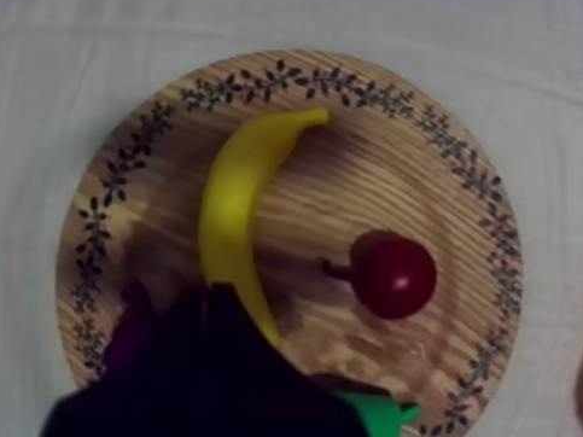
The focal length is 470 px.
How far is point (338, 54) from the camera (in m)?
0.282
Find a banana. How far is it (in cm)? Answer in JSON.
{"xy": [257, 147], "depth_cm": 26.7}
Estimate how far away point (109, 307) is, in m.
0.297
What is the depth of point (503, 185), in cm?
27.6
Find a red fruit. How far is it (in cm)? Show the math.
Location: (390, 275)
Edges: (359, 301), (411, 240)
Size in pixels = sqrt((411 - 359)^2 + (301 - 240)^2) = 80 px
Physical size ≈ 4.5 cm
Distance from the camera = focal length * physical size / size in pixels = 470 * 4.5 / 80 = 26.4 cm
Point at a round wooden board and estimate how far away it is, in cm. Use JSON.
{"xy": [390, 172], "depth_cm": 28.2}
